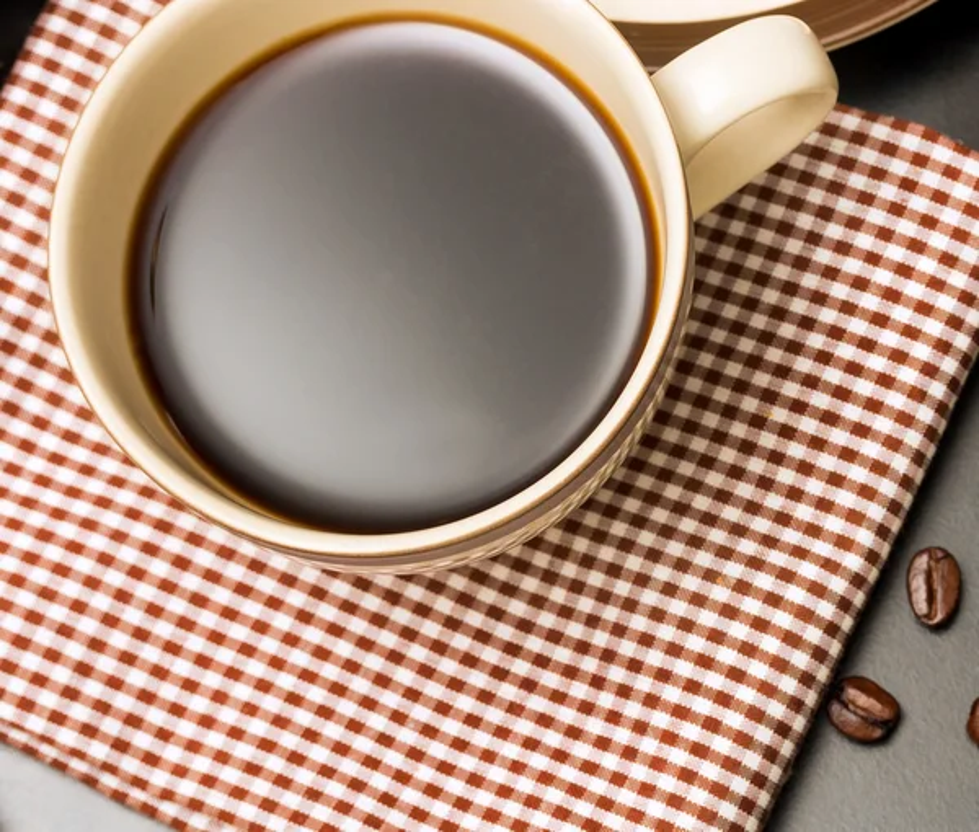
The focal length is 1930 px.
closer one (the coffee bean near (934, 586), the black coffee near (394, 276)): The black coffee.
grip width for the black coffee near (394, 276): 6.7 cm.
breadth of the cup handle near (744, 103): 1.7 cm.
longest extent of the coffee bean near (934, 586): 1.2 cm.
